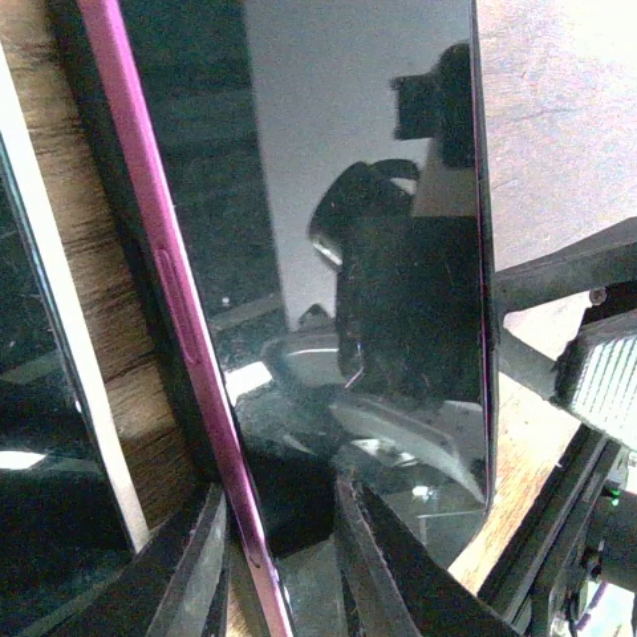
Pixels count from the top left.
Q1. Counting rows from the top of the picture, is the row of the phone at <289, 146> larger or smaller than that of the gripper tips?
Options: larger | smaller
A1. smaller

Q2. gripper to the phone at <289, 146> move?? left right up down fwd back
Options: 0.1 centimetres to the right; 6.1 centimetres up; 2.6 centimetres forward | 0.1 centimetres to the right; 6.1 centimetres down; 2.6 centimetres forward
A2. 0.1 centimetres to the right; 6.1 centimetres up; 2.6 centimetres forward

